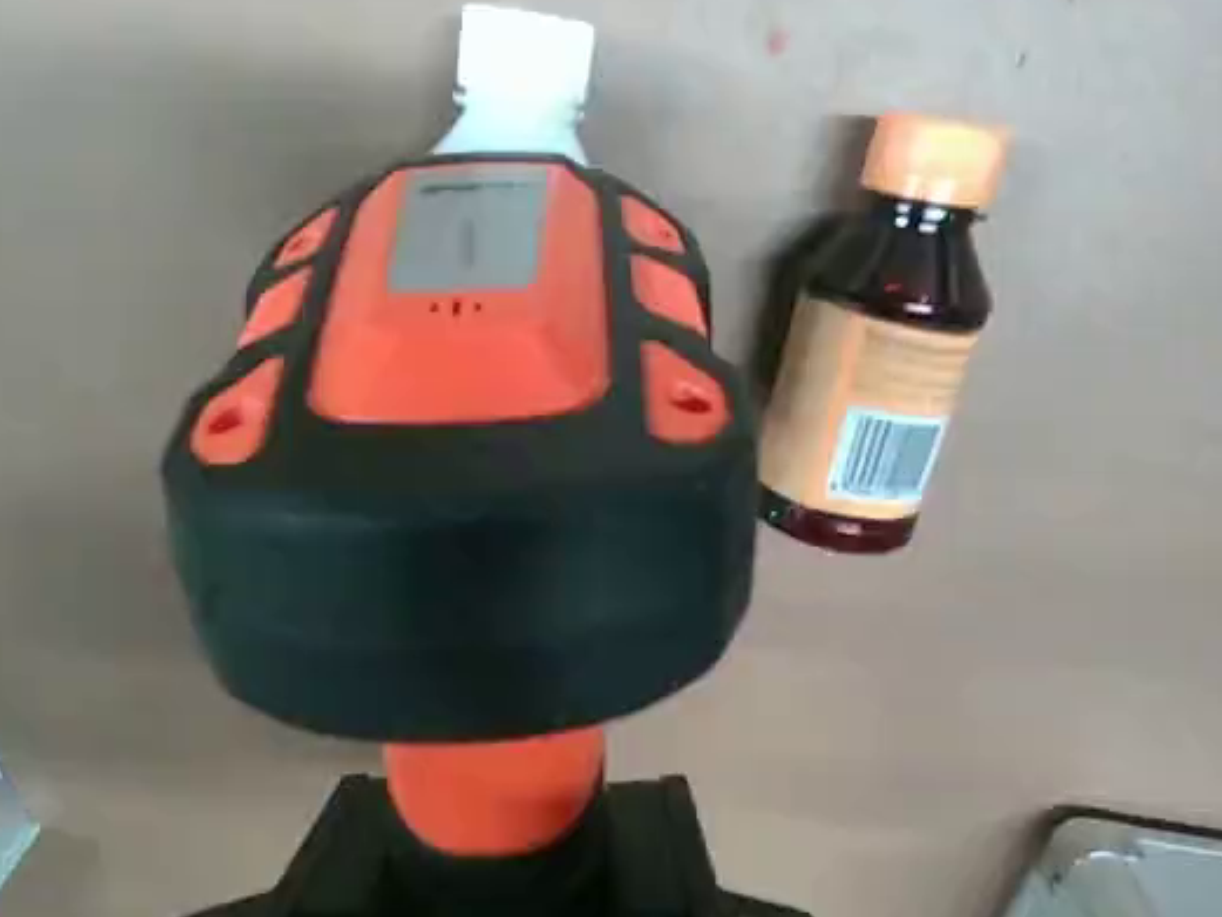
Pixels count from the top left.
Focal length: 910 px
The brown bottle at x=876, y=376, length end to end? Use a full sentence. -> The longest measurement of the brown bottle at x=876, y=376 is around 0.099 m.
closer one? the white bottle at x=524, y=64 / the barcode scanner at x=460, y=435
Use a full sentence. -> Looking at the white bottle at x=524, y=64 and the barcode scanner at x=460, y=435, the camera sits closer to the barcode scanner.
What's the distance from my viewpoint to the brown bottle at x=876, y=376? Use a full sentence. -> The distance between the lens and the brown bottle at x=876, y=376 is 0.206 m.
